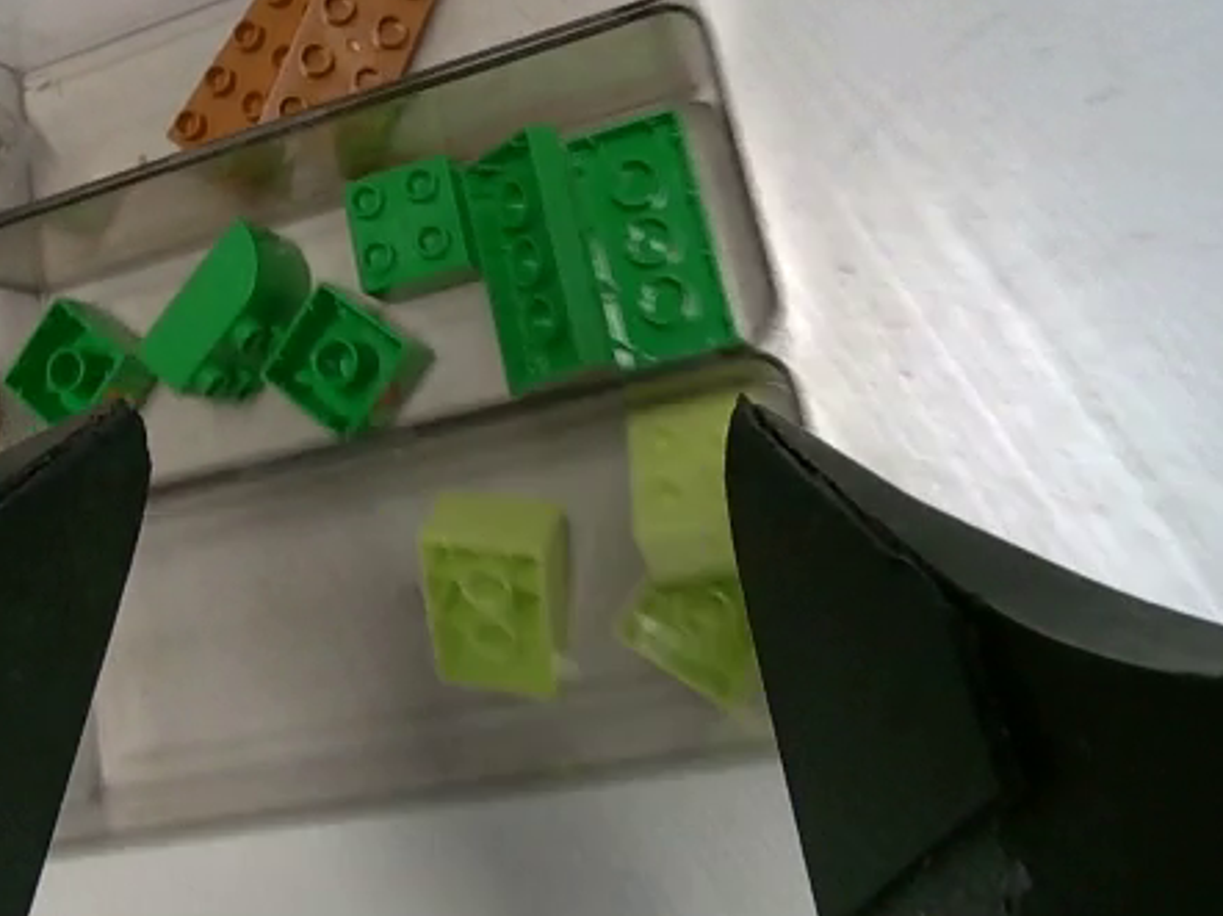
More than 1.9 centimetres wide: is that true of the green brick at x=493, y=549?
Yep.
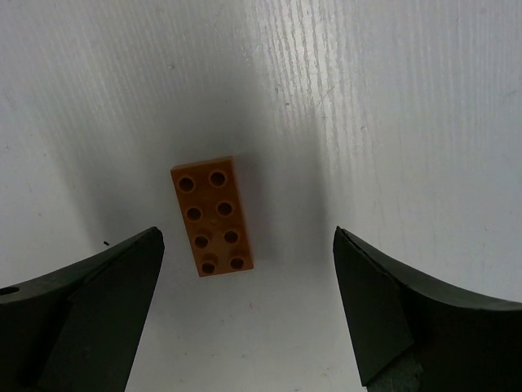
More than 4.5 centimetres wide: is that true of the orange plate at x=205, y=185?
Nope.
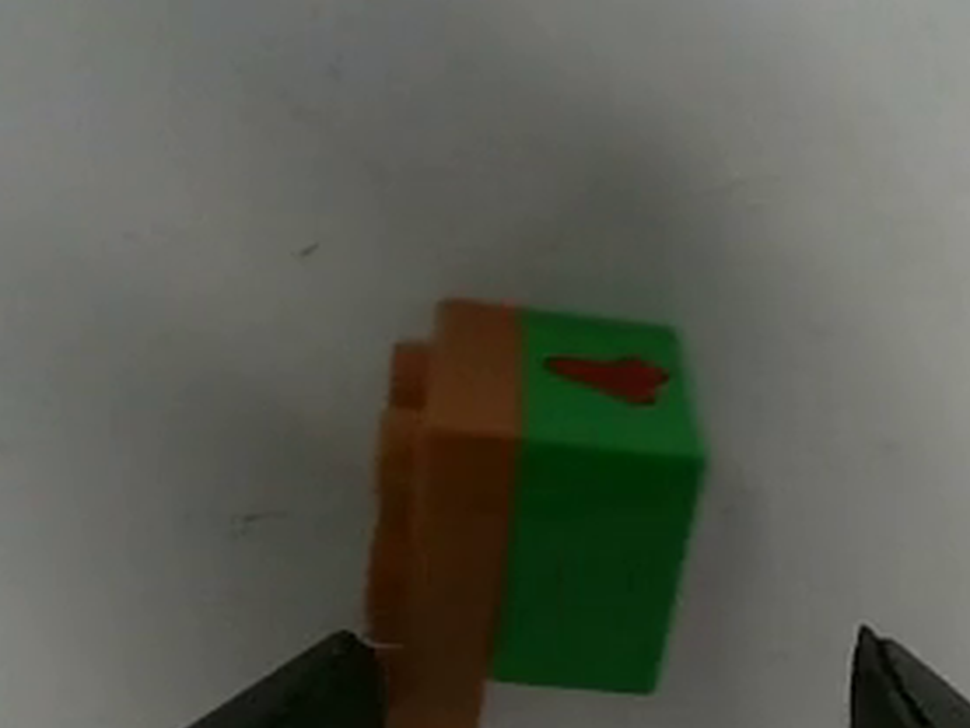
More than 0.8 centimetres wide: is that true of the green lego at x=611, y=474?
Yep.
